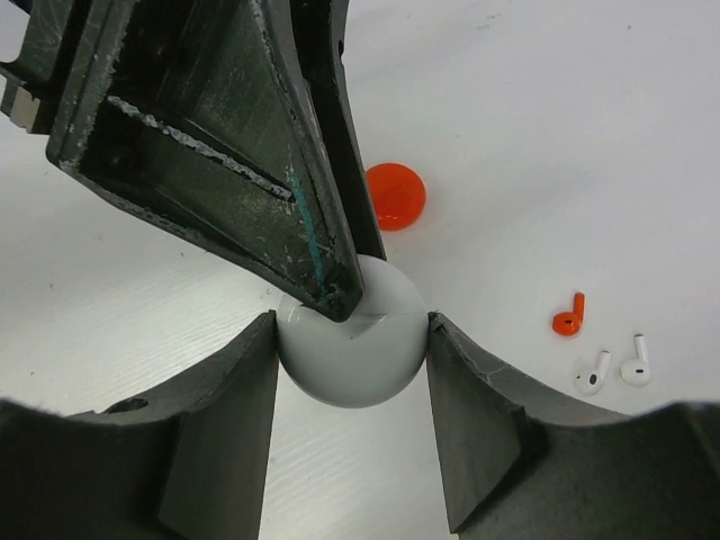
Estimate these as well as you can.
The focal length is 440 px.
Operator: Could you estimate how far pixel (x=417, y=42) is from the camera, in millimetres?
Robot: 361
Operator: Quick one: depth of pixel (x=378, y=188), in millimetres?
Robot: 296
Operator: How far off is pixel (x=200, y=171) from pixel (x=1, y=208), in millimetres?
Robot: 299
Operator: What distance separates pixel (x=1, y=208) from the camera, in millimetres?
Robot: 318
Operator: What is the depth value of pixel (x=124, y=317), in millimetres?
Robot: 289
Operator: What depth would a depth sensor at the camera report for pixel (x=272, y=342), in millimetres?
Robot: 130
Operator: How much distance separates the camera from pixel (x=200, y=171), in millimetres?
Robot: 116
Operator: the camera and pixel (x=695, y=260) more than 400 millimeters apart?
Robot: No.
